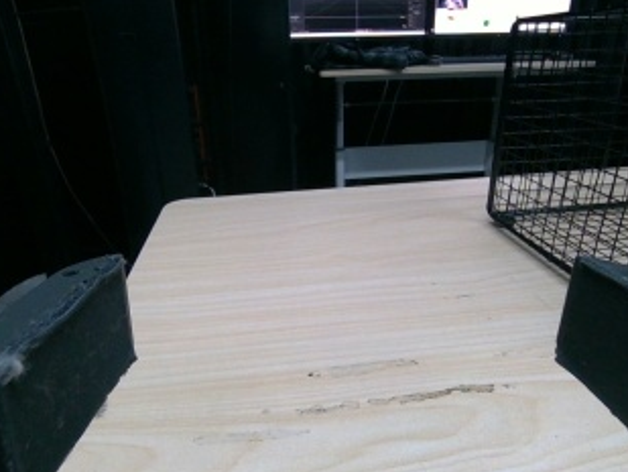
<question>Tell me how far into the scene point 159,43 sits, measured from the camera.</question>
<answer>1201 mm</answer>
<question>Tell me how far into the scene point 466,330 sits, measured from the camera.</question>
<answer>255 mm</answer>
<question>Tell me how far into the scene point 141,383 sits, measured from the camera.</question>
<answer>217 mm</answer>
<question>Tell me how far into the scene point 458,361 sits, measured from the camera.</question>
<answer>229 mm</answer>
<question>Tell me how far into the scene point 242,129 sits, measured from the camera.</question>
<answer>1689 mm</answer>
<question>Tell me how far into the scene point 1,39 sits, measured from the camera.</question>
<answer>1024 mm</answer>
